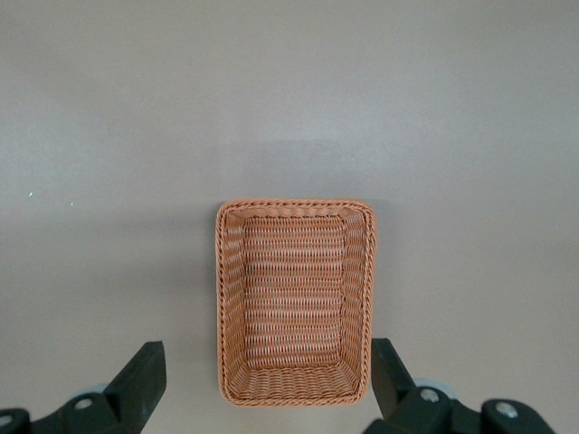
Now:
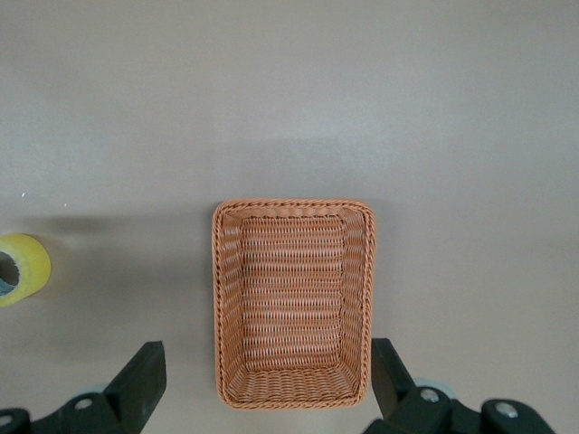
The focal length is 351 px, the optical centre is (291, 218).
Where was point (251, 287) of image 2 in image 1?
[254, 285]
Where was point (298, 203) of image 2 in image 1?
[299, 203]
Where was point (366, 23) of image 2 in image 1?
[367, 27]
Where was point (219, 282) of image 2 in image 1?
[222, 280]
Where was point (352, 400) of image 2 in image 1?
[352, 397]
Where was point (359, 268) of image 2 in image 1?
[360, 268]
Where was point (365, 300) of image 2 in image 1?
[366, 299]
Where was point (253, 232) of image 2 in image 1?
[256, 232]
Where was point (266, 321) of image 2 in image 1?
[268, 319]
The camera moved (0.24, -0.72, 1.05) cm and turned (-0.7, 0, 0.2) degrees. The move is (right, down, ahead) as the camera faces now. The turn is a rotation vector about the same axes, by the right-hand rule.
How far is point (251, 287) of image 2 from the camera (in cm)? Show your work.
Same point in image 1: (254, 285)
Lens distortion: small
Corrected for the turn = (254, 285) rotated by (0.7, 0, -0.2) degrees = (254, 281)
Shift in y = 281 − 287 = -6 px, too small to triangulate
Depth ≈ 58.5 cm
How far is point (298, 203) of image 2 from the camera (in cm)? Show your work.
Same point in image 1: (299, 203)
Lens distortion: small
Corrected for the turn = (299, 203) rotated by (0.7, 0, -0.2) degrees = (299, 199)
Shift in y = 199 − 203 = -4 px, too small to triangulate
Depth ≈ 53.0 cm
